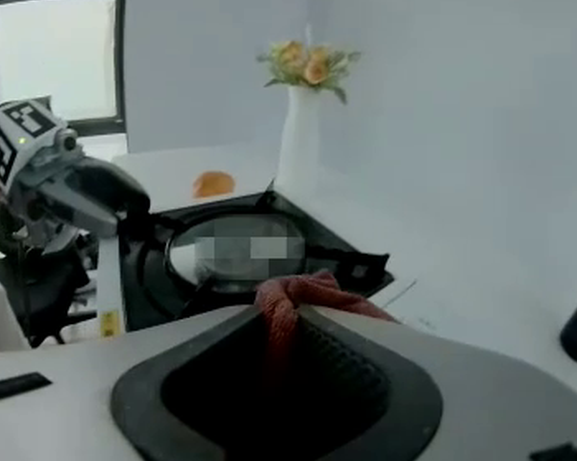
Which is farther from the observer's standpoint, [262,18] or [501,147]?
[262,18]

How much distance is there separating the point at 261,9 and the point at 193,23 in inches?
15.57

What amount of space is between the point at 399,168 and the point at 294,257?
0.969m

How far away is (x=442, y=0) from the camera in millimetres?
598

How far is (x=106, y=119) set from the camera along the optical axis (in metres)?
1.152

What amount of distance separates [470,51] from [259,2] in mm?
1086

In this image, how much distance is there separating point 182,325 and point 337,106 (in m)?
1.358

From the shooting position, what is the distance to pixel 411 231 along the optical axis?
0.491 meters

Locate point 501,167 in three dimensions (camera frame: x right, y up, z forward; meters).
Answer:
(0.724, 0.183, 0.677)

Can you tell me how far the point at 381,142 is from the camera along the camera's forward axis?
1057 mm

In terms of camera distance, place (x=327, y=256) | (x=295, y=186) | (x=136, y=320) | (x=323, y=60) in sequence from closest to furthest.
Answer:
(x=136, y=320)
(x=327, y=256)
(x=323, y=60)
(x=295, y=186)

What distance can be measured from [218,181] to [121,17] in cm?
133.8

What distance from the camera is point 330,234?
282 millimetres

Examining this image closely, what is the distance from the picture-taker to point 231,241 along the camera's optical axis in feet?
0.822

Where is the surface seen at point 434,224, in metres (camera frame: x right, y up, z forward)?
(0.336, 0.005, 0.534)

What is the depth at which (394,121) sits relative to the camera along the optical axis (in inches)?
38.02

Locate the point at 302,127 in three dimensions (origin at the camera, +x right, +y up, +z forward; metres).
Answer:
(0.032, 0.226, 0.515)

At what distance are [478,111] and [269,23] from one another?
1.155 metres

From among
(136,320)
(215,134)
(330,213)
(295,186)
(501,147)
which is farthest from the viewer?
(215,134)

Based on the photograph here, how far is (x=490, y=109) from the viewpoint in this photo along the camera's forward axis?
2.111 feet

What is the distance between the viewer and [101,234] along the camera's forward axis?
21.6 cm

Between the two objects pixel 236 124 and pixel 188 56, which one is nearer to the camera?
pixel 188 56

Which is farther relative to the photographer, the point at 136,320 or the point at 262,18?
the point at 262,18
